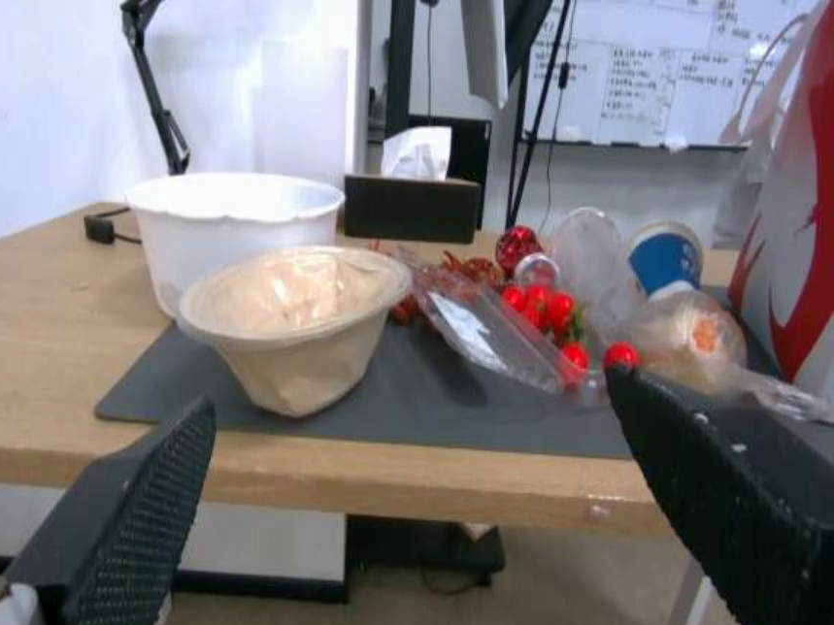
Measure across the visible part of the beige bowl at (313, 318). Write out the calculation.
Real size ≈ 12.1 cm
Endpoints: (254, 258), (364, 370)
Apparent size = √((364 − 254)² + (370 − 258)²) = 157 px
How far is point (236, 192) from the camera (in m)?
0.571
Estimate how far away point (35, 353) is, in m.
0.388
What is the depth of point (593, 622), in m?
1.144
